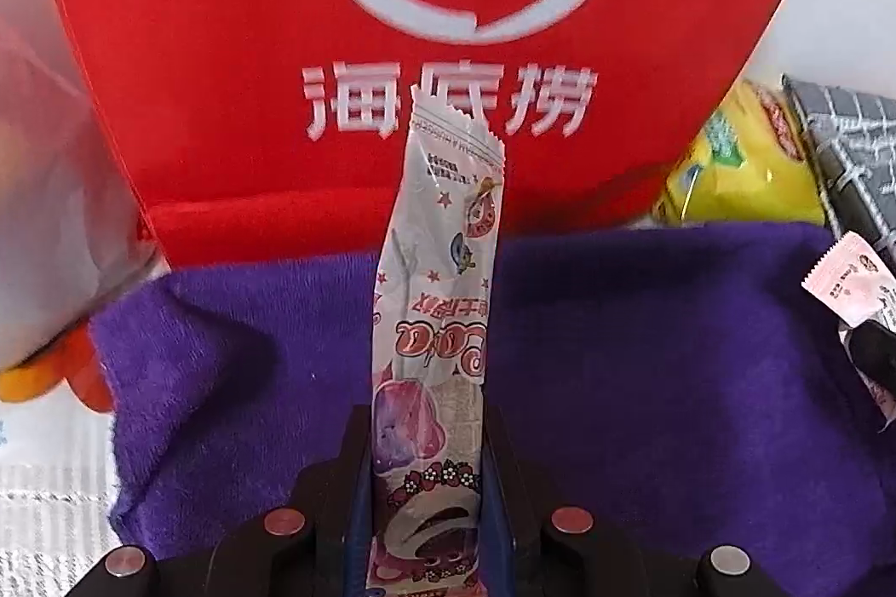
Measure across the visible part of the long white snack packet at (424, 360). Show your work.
Real span ≈ 2.2 cm
Endpoints: (373, 358), (484, 363)
Apparent span = √((484 - 373)² + (363 - 358)²) = 111 px
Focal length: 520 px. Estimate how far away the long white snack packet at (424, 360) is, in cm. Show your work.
Depth = focal length × real span / apparent span = 520 × 2.2 / 111 = 10.3 cm
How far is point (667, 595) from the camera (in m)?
0.062
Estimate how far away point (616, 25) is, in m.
0.139
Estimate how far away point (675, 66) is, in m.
0.154
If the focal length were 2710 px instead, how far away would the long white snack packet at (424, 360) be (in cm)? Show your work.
Depth = focal length × real span / apparent span = 2710 × 2.2 / 111 = 53.7 cm
